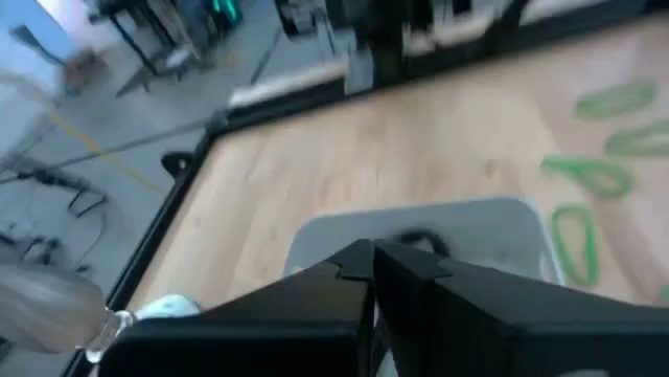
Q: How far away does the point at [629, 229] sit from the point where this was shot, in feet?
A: Looks like 0.9 feet.
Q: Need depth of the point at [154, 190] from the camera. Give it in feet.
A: Roughly 7.8 feet from the viewpoint.
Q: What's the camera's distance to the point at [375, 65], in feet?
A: It's 1.8 feet away.
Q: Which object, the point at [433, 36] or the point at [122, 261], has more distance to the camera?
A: The point at [122, 261] is the farther one.
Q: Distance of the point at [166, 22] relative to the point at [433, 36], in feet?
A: Close to 13.3 feet.
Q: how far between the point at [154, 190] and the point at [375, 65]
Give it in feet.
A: Just about 7.5 feet.
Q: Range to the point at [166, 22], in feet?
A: Maybe 12.2 feet.
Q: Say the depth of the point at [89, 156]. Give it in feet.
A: Estimated at 10.7 feet.
